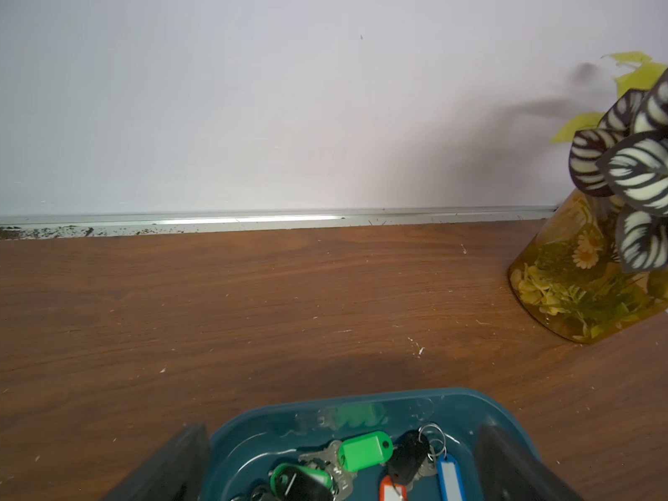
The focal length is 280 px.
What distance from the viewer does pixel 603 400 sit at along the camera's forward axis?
0.314 metres

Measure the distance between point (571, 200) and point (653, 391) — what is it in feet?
0.807

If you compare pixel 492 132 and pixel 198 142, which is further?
pixel 492 132

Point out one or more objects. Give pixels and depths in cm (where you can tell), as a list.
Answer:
- plant (575,294): 33.4 cm
- storage box (368,401)

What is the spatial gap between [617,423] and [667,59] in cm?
43.2

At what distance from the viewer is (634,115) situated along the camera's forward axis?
20.2 cm

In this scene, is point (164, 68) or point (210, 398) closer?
point (210, 398)

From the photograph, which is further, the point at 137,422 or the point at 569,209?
the point at 569,209

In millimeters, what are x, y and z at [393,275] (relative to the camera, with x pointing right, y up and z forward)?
(80, -33, 375)

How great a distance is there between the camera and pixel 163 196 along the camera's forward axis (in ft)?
1.194

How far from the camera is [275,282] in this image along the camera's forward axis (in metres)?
0.335

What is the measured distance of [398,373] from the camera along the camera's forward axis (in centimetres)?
28.7

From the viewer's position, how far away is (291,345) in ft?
0.942

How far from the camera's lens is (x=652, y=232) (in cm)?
20.8

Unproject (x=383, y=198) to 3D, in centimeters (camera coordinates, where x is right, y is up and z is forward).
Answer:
(7.9, 7.4, 44.9)

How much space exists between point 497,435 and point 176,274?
33.0 centimetres

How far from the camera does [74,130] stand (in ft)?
0.956

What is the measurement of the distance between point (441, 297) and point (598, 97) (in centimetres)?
33.5
